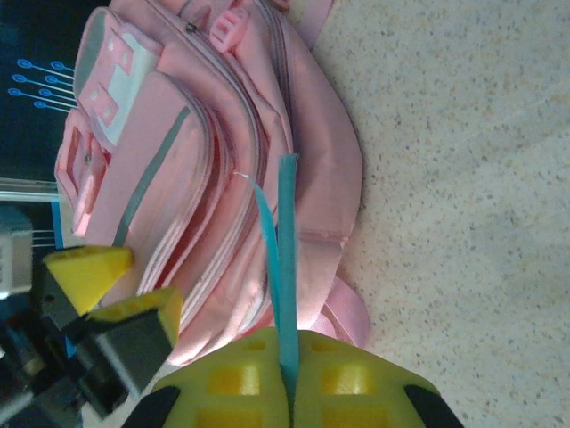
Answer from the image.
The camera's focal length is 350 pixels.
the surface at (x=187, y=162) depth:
253 mm.
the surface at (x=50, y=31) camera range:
492 mm.
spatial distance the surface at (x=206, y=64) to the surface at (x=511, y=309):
279 mm.
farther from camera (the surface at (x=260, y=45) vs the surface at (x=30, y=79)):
The surface at (x=30, y=79).
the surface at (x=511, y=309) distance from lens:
208 mm.
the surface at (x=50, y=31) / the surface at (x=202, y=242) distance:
452 mm.
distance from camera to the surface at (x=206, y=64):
281 mm.
